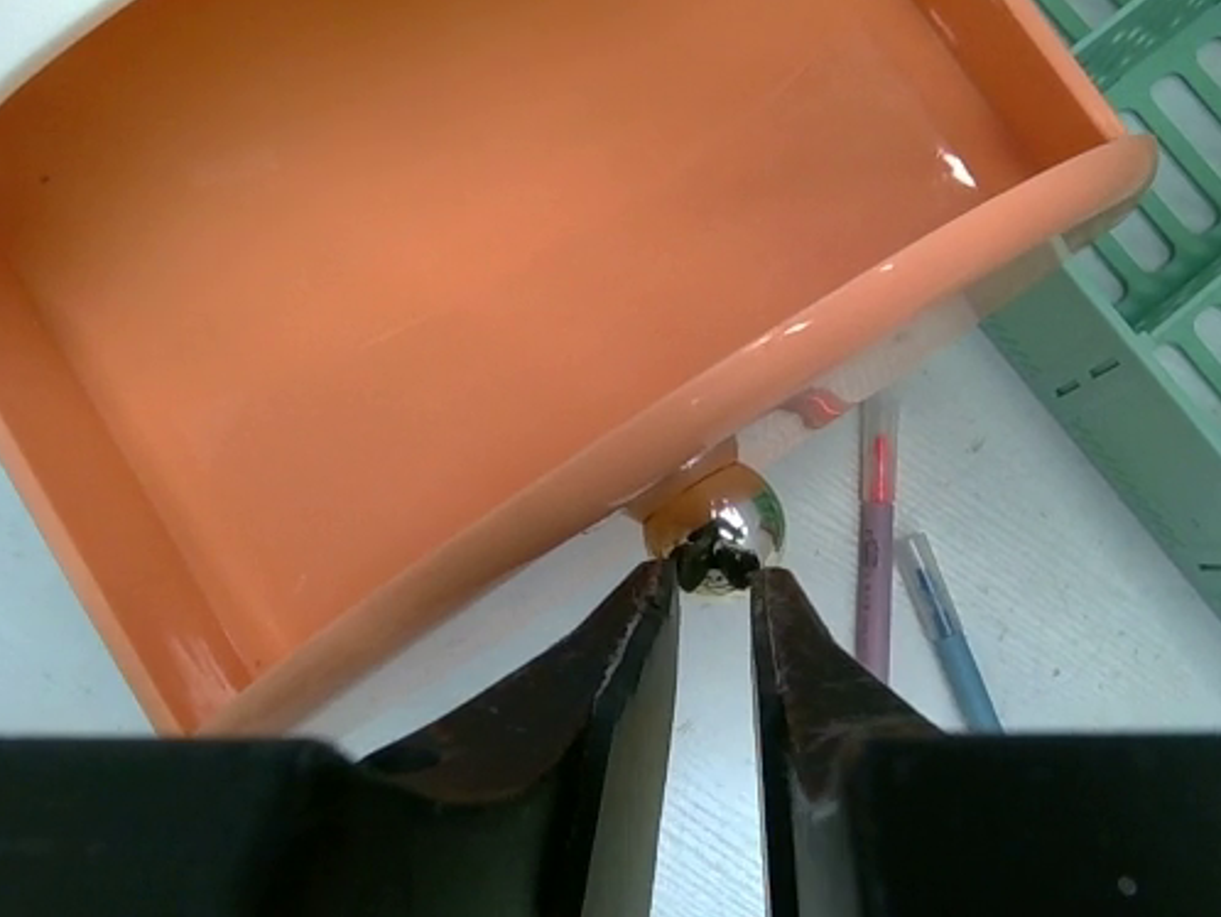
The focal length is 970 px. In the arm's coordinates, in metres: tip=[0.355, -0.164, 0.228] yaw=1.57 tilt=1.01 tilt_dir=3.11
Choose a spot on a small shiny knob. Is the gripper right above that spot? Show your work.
Small shiny knob: at (729, 523)
Going straight down, the gripper lands at: (711, 586)
Offset right in the picture: about 0.002 m
Offset up in the picture: about 0.010 m
Picture right, in the arm's axes = (cos(yaw), sin(yaw)) = (cos(1.57), sin(1.57)) = (0.001, 1.000)
Picture up, in the arm's axes = (-sin(yaw), cos(yaw)) = (-1.000, 0.001)
Move = offset right * picture right + offset up * picture up = 0.002 * (0.001, 1.000) + 0.010 * (-1.000, 0.001) = (-0.010, 0.002) m
Goal = tip + move = (0.355, -0.164) + (-0.010, 0.002) = (0.345, -0.162) m
Length of the move = sqrt((-0.010)^2 + 0.002^2) = 0.010 m
Lined up (within 0.02 m)? 0.010 < 0.02, so yes
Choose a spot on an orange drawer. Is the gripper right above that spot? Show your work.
Orange drawer: at (474, 226)
Going straight down, the gripper lands at: (711, 586)
Offset right in the picture: about -0.045 m
Offset up in the picture: about 0.068 m
Picture right, in the arm's axes = (cos(yaw), sin(yaw)) = (cos(1.57), sin(1.57)) = (0.001, 1.000)
Picture up, in the arm's axes = (-sin(yaw), cos(yaw)) = (-1.000, 0.001)
Move = offset right * picture right + offset up * picture up = -0.045 * (0.001, 1.000) + 0.068 * (-1.000, 0.001) = (-0.068, -0.045) m
Goal = tip + move = (0.355, -0.164) + (-0.068, -0.045) = (0.287, -0.209) m
Length of the move = sqrt((-0.068)^2 + (-0.045)^2) = 0.082 m
Lined up (within 0.02 m)? 0.082 >= 0.02, so no
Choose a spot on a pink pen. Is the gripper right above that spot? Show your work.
Pink pen: at (876, 545)
Going straight down, the gripper lands at: (711, 586)
Offset right in the picture: about 0.062 m
Offset up in the picture: about 0.018 m
Picture right, in the arm's axes = (cos(yaw), sin(yaw)) = (cos(1.57), sin(1.57)) = (0.001, 1.000)
Picture up, in the arm's axes = (-sin(yaw), cos(yaw)) = (-1.000, 0.001)
Move = offset right * picture right + offset up * picture up = 0.062 * (0.001, 1.000) + 0.018 * (-1.000, 0.001) = (-0.018, 0.062) m
Goal = tip + move = (0.355, -0.164) + (-0.018, 0.062) = (0.337, -0.102) m
Length of the move = sqrt((-0.018)^2 + 0.062^2) = 0.065 m
Lined up (within 0.02 m)? 0.065 >= 0.02, so no
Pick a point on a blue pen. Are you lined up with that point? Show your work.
Blue pen: at (950, 643)
Going straight down, the gripper lands at: (711, 586)
Offset right in the picture: about 0.088 m
Offset up in the picture: about -0.017 m
Picture right, in the arm's axes = (cos(yaw), sin(yaw)) = (cos(1.57), sin(1.57)) = (0.001, 1.000)
Picture up, in the arm's axes = (-sin(yaw), cos(yaw)) = (-1.000, 0.001)
Move = offset right * picture right + offset up * picture up = 0.088 * (0.001, 1.000) + (-0.017) * (-1.000, 0.001) = (0.017, 0.088) m
Goal = tip + move = (0.355, -0.164) + (0.017, 0.088) = (0.372, -0.076) m
Length of the move = sqrt(0.017^2 + 0.088^2) = 0.090 m
Lined up (within 0.02 m)? 0.090 >= 0.02, so no
